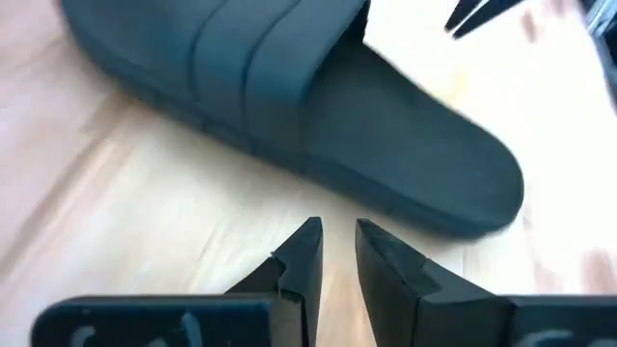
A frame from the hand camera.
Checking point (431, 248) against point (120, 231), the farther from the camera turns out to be point (431, 248).
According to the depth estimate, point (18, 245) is 106 mm from the camera.
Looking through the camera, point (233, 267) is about 128 mm away.
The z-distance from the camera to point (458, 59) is 260 mm.
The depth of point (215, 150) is 147 mm.
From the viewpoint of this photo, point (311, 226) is 98 mm away.
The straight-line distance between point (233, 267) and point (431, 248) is 104 mm.
